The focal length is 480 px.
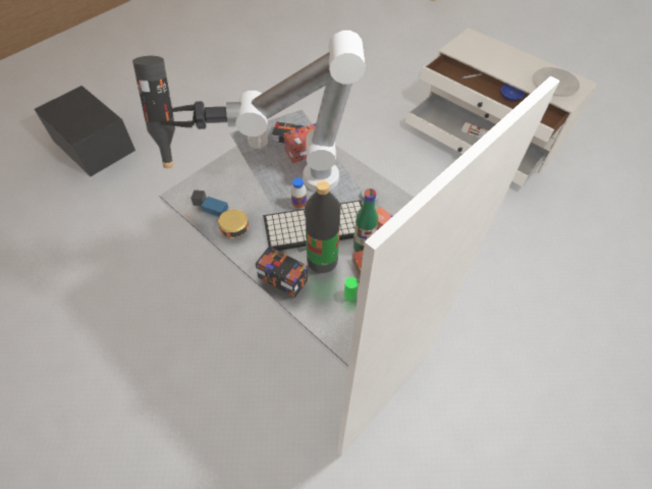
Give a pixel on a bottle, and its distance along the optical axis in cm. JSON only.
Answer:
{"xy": [299, 194], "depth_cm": 138.6}

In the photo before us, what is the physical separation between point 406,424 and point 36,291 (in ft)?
6.02

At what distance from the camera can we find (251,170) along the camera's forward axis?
154.4 centimetres

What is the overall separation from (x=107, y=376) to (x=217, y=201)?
44.35 inches

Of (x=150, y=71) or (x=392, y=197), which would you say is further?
(x=392, y=197)

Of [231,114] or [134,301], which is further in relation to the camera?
[134,301]

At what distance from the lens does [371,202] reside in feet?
3.92

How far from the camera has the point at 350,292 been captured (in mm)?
1241

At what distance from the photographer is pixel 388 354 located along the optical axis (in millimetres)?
1327

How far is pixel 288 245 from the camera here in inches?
53.46

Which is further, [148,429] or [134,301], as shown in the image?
[134,301]

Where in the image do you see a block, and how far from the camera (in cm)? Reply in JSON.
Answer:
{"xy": [214, 206], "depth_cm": 142.3}

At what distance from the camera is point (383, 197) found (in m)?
1.48

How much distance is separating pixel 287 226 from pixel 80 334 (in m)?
1.35

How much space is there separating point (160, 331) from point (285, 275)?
3.950 feet

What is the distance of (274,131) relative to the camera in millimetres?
1608

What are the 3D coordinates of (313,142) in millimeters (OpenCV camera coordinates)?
(-37, -295, 1375)

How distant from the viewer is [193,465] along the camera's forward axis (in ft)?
6.11

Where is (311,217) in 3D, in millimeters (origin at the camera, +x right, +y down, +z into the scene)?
(-35, -64, 1136)
